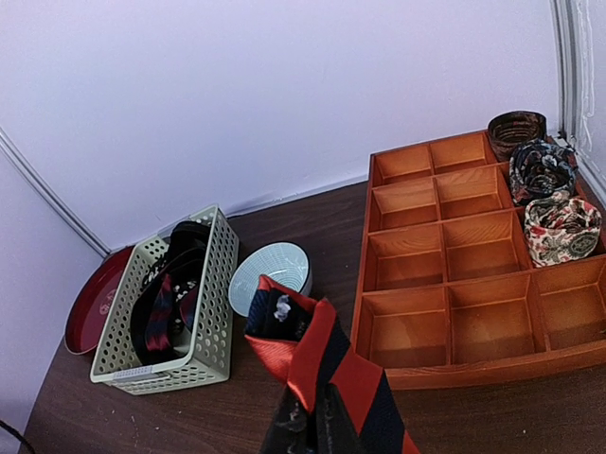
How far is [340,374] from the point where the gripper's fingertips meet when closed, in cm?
1.2

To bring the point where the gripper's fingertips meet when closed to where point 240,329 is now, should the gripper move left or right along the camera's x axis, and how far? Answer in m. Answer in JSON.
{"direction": "left", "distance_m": 0.094}

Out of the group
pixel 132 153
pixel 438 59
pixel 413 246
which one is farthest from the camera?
pixel 132 153

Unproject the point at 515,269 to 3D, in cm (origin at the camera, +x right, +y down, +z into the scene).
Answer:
(22.7, 4.9, 29.8)

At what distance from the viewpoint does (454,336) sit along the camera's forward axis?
11.23 inches

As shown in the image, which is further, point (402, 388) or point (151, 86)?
point (151, 86)

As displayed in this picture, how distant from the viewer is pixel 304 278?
1.262ft

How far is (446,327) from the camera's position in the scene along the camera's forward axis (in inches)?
10.61

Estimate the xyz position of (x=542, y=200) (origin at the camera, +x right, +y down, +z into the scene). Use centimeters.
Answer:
(22.8, -2.3, 25.4)

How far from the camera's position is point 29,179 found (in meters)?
0.656

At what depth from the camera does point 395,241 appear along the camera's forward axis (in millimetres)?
368

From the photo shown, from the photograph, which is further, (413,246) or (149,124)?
(149,124)

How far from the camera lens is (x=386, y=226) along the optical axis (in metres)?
0.427

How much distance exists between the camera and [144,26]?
409mm

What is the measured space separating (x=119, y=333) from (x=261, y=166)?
38.3cm

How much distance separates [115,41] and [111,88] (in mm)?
98

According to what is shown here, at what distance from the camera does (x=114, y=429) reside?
368 millimetres

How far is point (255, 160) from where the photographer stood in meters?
0.573

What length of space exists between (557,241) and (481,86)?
0.963 feet

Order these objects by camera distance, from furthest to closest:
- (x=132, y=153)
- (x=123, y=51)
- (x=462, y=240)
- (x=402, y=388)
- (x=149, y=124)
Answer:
(x=132, y=153) > (x=149, y=124) > (x=123, y=51) > (x=462, y=240) > (x=402, y=388)

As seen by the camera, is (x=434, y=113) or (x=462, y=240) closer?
(x=462, y=240)

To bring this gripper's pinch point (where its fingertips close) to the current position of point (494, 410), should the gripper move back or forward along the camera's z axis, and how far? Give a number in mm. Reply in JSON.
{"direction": "forward", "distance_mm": 126}

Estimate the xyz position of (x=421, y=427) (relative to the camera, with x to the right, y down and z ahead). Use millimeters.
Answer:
(104, 185, 239)

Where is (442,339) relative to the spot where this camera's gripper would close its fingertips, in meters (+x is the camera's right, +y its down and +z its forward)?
(0.134, 0.060, 0.198)

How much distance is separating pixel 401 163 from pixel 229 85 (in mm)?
300

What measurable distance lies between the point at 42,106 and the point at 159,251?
457mm

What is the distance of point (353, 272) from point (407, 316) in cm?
10.2
